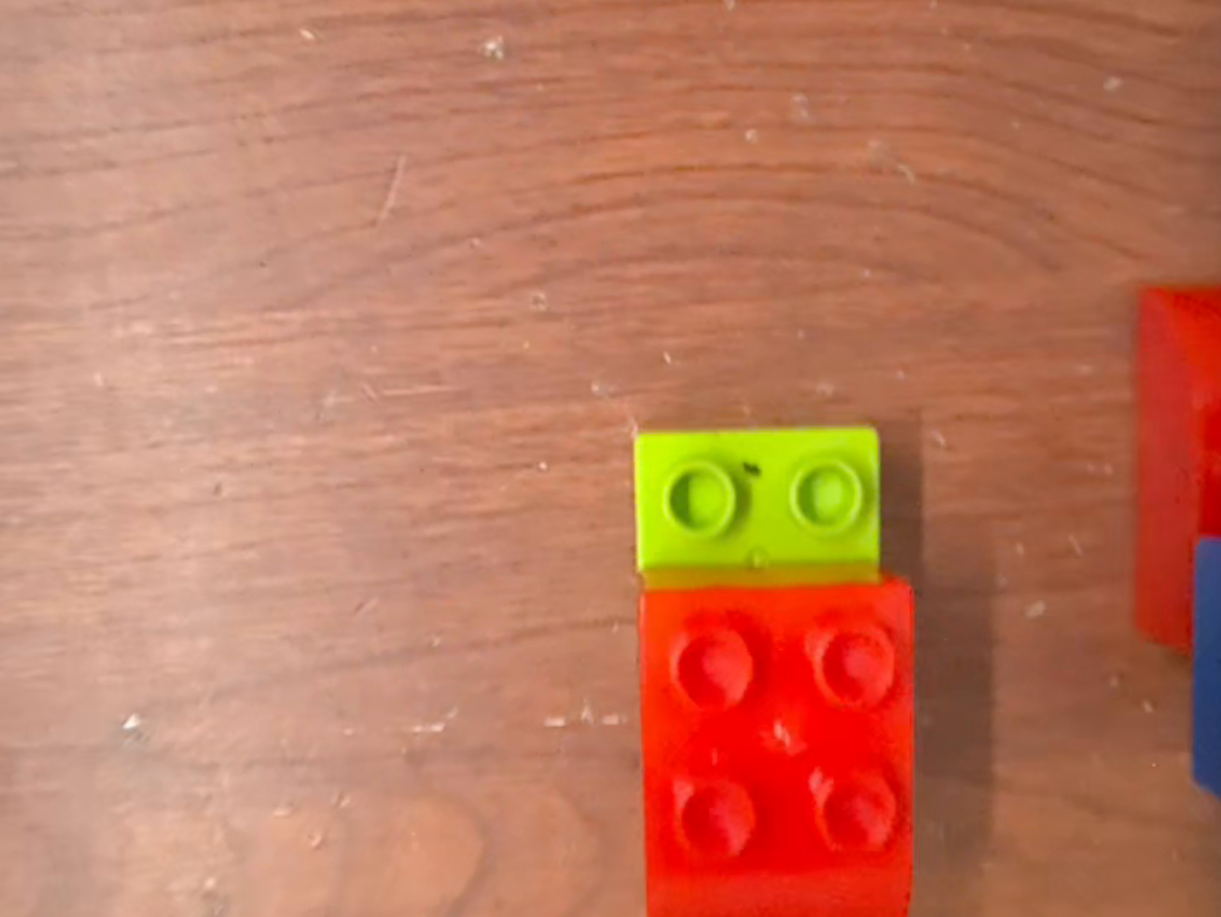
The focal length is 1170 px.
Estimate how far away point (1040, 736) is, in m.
0.177
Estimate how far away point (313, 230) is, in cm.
15.9
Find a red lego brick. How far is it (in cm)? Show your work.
Pixel: (777, 668)
Opposite edges: (644, 766), (910, 763)
Size in pixels = √((910 − 644)² + (766 − 763)²) = 266 px
True size ≈ 3.2 cm
Depth = focal length × true size ÷ size in pixels = 1170 × 3.2 ÷ 266 = 14.1 cm
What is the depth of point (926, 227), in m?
0.163
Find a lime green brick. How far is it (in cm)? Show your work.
Pixel: (742, 502)
Opposite edges: (638, 504), (878, 496)
Size in pixels = √((878 − 638)² + (504 − 496)²) = 240 px
True size ≈ 3.1 cm
Depth = focal length × true size ÷ size in pixels = 1170 × 3.1 ÷ 240 = 15.1 cm
